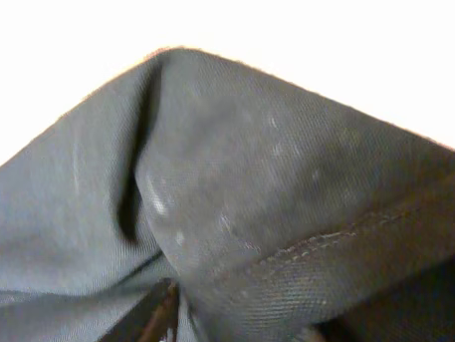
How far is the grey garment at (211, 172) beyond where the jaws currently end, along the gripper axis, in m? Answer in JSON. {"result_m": 0.038}
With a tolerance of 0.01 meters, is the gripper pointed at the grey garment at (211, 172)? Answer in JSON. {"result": false}
